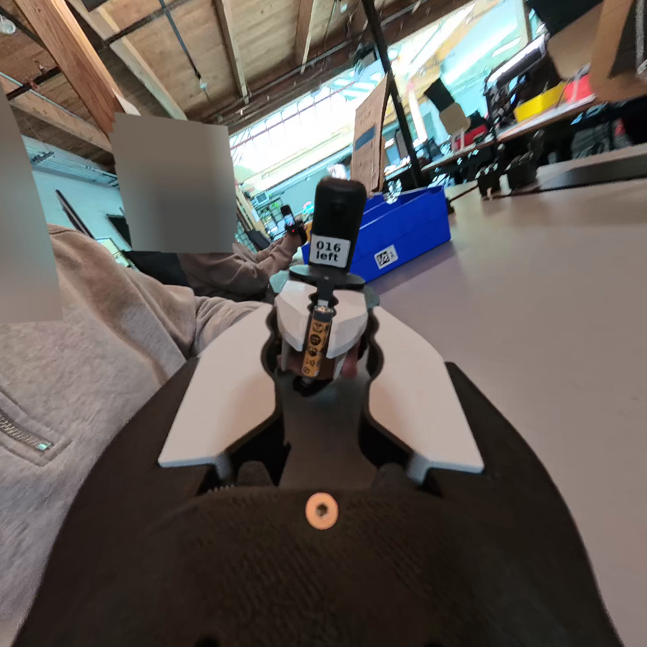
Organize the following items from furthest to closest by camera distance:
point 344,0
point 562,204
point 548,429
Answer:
1. point 344,0
2. point 562,204
3. point 548,429

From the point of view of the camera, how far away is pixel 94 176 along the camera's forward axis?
15.171 feet

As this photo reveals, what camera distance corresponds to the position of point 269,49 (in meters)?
4.578

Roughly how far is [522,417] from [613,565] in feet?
0.254

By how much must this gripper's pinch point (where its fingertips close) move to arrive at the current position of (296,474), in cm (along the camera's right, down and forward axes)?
(-2.2, 13.0, 7.5)

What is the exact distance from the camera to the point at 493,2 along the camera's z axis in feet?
16.323

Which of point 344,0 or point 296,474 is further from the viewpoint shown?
point 344,0

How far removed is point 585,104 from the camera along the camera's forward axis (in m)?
1.379

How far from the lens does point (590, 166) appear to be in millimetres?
519

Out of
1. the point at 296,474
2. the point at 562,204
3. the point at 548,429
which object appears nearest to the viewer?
the point at 548,429

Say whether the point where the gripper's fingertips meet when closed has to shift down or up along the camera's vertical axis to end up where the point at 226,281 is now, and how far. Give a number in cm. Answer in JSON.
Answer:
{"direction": "up", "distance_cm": 15.7}

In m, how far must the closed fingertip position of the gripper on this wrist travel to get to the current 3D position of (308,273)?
0.107

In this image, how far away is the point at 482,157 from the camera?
221.9 cm

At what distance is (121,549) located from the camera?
0.158ft

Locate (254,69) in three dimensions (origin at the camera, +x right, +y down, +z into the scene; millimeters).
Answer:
(-1248, -4593, 4917)

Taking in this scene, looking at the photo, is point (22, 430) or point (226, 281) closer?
point (22, 430)

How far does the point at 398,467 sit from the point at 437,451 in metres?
0.012

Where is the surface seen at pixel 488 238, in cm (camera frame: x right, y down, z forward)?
(27.6, -14.2, 45.4)

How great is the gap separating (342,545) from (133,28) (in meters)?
4.189

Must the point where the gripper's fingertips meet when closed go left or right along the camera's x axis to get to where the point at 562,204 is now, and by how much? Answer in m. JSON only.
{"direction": "right", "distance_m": 0.384}

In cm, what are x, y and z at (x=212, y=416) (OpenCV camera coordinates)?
(-3.0, 2.5, 7.2)

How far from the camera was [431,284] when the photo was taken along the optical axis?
405 millimetres

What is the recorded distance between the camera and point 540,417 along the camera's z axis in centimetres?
17.1

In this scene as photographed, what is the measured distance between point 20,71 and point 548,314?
5.093 m

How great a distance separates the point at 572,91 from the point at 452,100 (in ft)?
3.215

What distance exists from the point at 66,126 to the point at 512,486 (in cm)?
553.2

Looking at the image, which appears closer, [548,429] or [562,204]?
[548,429]
